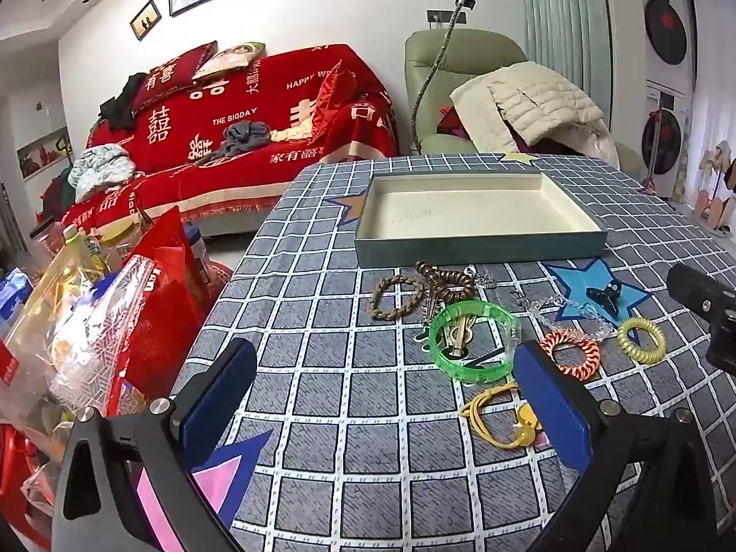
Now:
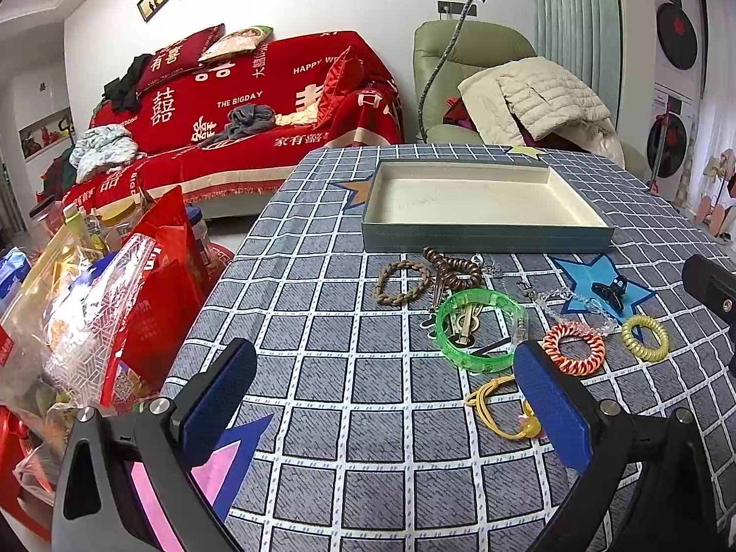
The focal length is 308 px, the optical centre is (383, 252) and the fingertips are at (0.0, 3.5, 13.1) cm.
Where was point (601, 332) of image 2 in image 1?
[596, 337]
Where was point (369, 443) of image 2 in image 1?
[365, 456]
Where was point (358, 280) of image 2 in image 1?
[353, 296]
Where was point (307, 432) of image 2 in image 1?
[305, 446]
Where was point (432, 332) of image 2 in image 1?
[426, 345]
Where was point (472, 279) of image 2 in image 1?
[465, 291]
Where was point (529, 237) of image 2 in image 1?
[522, 245]
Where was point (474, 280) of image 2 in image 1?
[467, 292]
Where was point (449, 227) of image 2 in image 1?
[441, 240]
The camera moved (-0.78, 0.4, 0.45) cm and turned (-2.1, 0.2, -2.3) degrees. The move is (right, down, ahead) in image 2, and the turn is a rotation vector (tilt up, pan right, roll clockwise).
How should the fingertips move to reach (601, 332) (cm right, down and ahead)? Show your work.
Same point in image 1: (596, 337)
Lens distortion: too large to triangulate
Depth ≈ 19.7 cm
Right of the camera ≈ 17.6 cm
Down from the camera ≈ 6.4 cm
From the fingertips = (right, down, depth) - fingertips = (17.6, 6.4, 19.7) - (0.0, 3.5, 13.1) = (17.6, 2.9, 6.6) cm
If I closed now, would that point be between the fingertips? no
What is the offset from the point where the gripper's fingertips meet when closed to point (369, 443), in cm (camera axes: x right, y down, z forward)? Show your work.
Same point in image 1: (365, 456)
Lens distortion: too large to triangulate
Depth ≈ 16.0 cm
Right of the camera ≈ -0.9 cm
Down from the camera ≈ 11.5 cm
From the fingertips = (right, down, depth) - fingertips = (-0.9, 11.5, 16.0) - (0.0, 3.5, 13.1) = (-0.9, 8.0, 2.9) cm
If I closed now, would that point be between the fingertips? no
